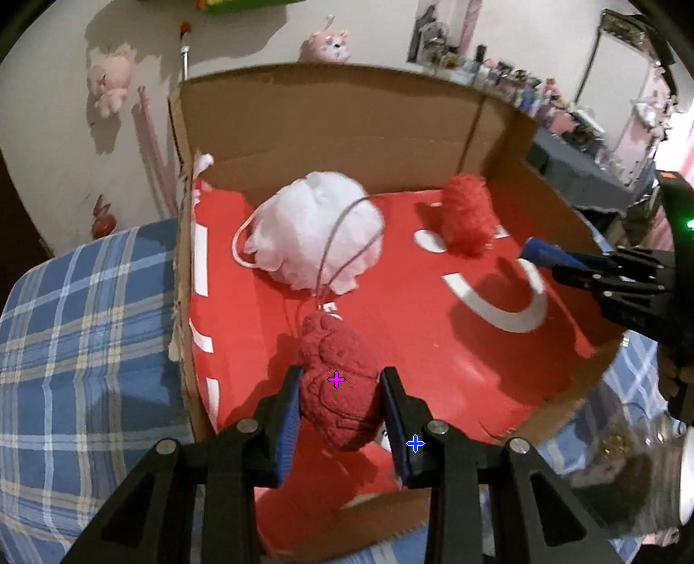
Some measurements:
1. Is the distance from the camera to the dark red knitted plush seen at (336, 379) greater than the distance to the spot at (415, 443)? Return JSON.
{"result": true}
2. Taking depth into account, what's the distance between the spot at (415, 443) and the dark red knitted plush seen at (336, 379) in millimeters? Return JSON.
{"result_mm": 42}
